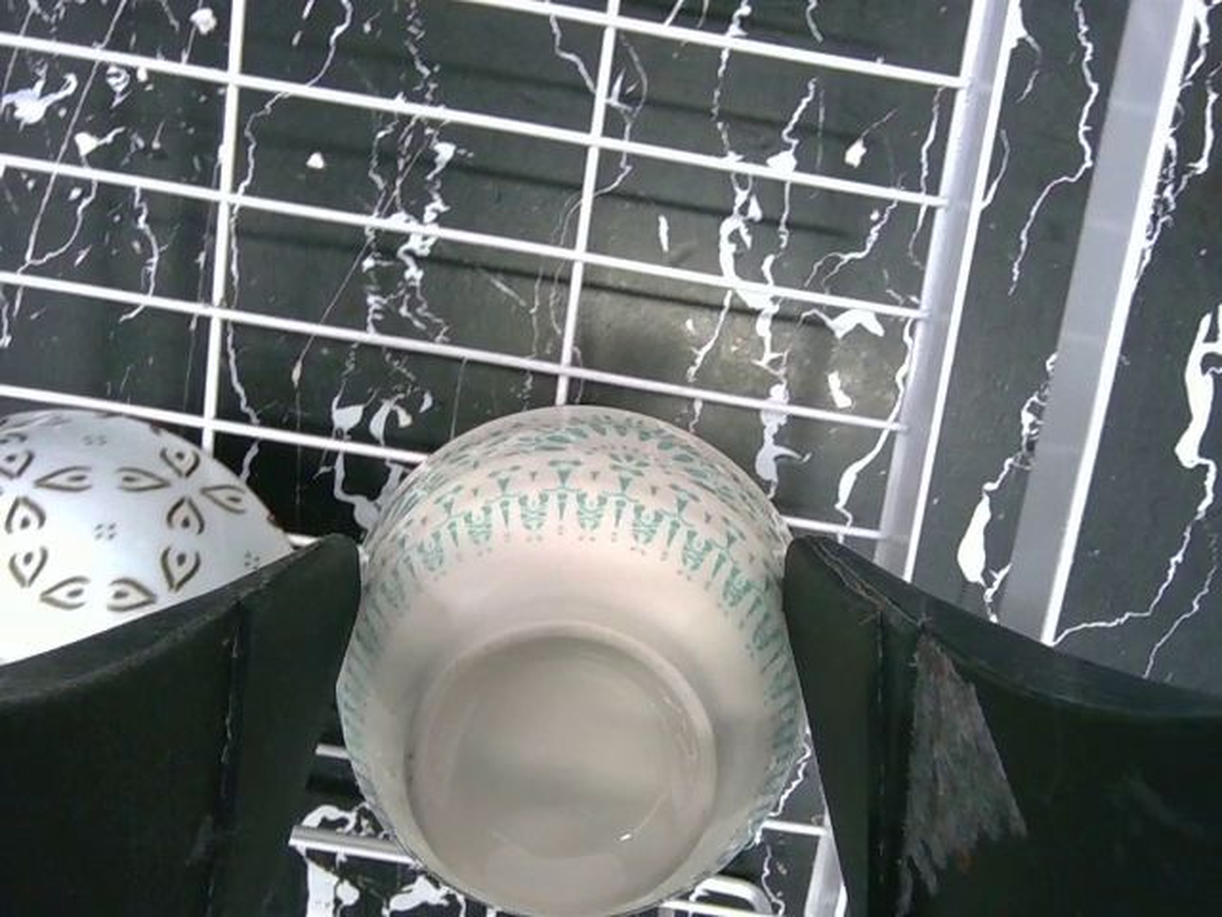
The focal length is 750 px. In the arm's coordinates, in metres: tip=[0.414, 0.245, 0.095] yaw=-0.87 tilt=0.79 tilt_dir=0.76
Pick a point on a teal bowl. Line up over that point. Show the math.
Teal bowl: at (575, 633)
Going straight down, the gripper lands at: (571, 550)
Gap right in the image: about 0.002 m
Gap up in the image: about -0.010 m
Image right, in the arm's axes = (cos(yaw), sin(yaw)) = (cos(-0.87), sin(-0.87)) = (0.645, -0.764)
Image up, in the arm's axes = (-sin(yaw), cos(yaw)) = (0.764, 0.645)
Move = gap right * image right + gap up * image up = 0.002 * (0.645, -0.764) + (-0.010) * (0.764, 0.645) = (-0.006, -0.008) m
Goal = tip + move = (0.414, 0.245) + (-0.006, -0.008) = (0.408, 0.237) m
Length of the move = sqrt((-0.006)^2 + (-0.008)^2) = 0.010 m
Lined up before the move (within 0.02 m)? 0.010 < 0.02, so yes
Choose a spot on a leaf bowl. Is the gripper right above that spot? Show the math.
Leaf bowl: at (96, 518)
Going straight down, the gripper lands at: (571, 550)
Gap right in the image: about -0.096 m
Gap up in the image: about 0.006 m
Image right, in the arm's axes = (cos(yaw), sin(yaw)) = (cos(-0.87), sin(-0.87)) = (0.645, -0.764)
Image up, in the arm's axes = (-sin(yaw), cos(yaw)) = (0.764, 0.645)
Move = gap right * image right + gap up * image up = -0.096 * (0.645, -0.764) + 0.006 * (0.764, 0.645) = (-0.057, 0.077) m
Goal = tip + move = (0.414, 0.245) + (-0.057, 0.077) = (0.357, 0.322) m
Length of the move = sqrt((-0.057)^2 + 0.077^2) = 0.096 m
Lined up (within 0.02 m)? 0.096 >= 0.02, so no
